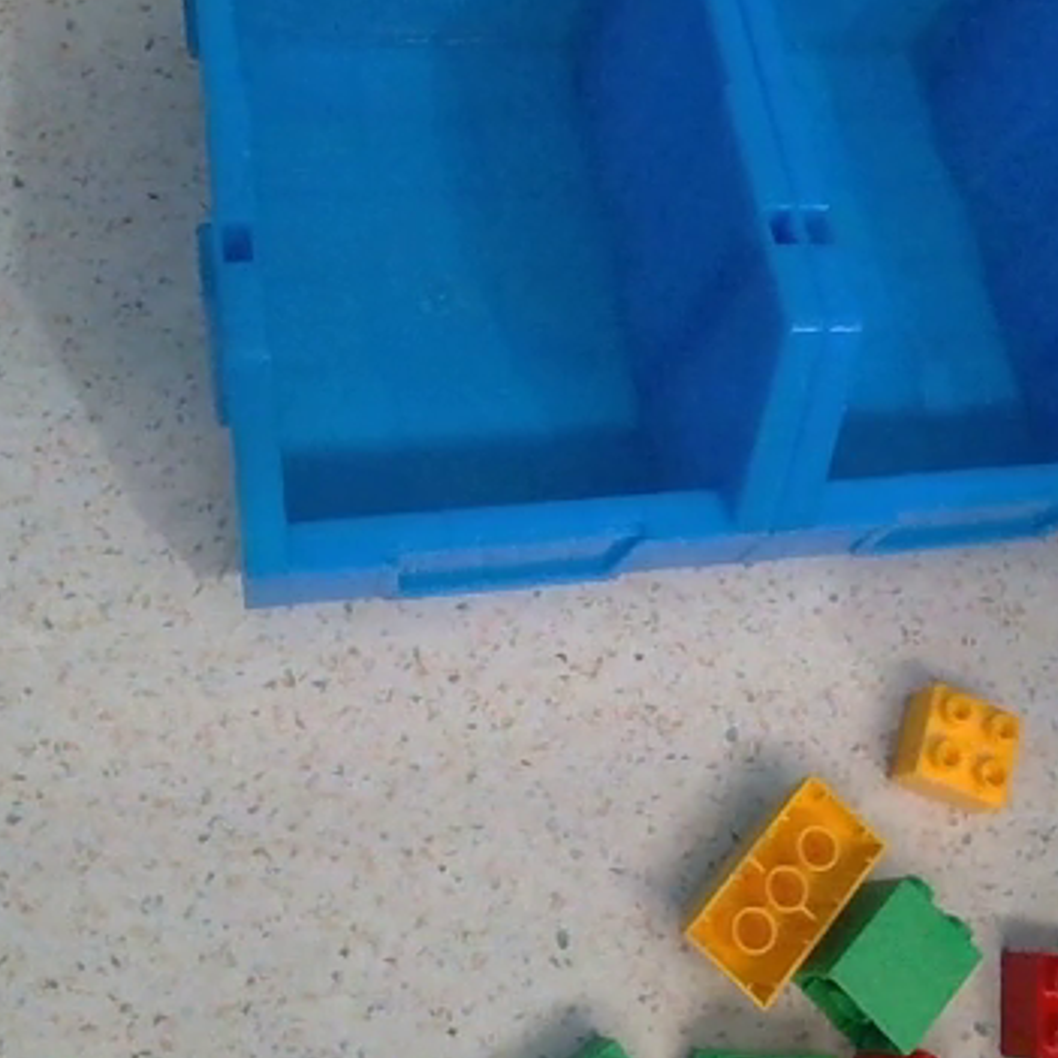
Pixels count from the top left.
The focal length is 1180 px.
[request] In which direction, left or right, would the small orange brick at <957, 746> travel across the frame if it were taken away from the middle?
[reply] right
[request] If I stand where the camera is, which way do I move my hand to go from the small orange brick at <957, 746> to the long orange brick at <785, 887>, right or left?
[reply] left
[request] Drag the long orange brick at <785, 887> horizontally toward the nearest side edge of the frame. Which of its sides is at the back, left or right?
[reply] left
